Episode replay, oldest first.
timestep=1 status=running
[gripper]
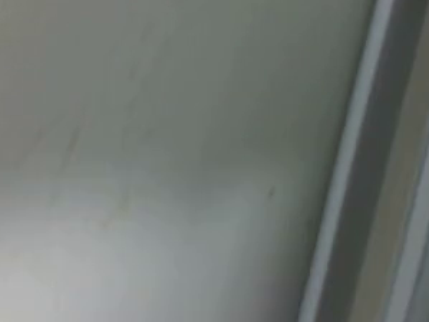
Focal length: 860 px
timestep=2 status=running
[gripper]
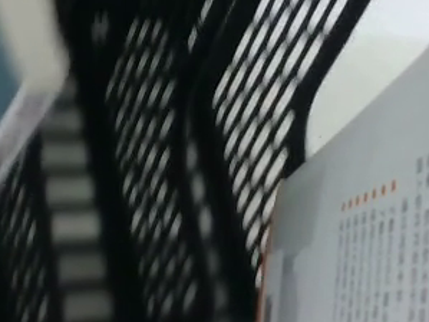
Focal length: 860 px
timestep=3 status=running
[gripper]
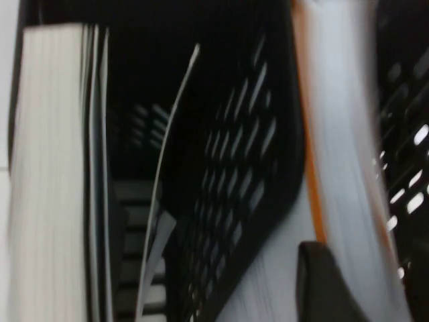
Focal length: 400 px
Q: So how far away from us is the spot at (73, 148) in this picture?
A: From the lens, the spot at (73, 148) is about 10.7 centimetres away.
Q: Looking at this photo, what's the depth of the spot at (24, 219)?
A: The camera sees the spot at (24, 219) at a depth of 9.9 centimetres.
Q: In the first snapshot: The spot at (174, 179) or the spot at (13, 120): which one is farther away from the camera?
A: Of the spot at (174, 179) and the spot at (13, 120), the one farther from the camera is the spot at (174, 179).
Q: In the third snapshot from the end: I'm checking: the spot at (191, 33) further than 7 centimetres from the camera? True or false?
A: true
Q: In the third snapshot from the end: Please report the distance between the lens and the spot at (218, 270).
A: In camera coordinates, the spot at (218, 270) has a depth of 14.5 centimetres.
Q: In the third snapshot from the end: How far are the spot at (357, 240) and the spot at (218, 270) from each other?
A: The distance separating the spot at (357, 240) and the spot at (218, 270) is roughly 2.9 centimetres.
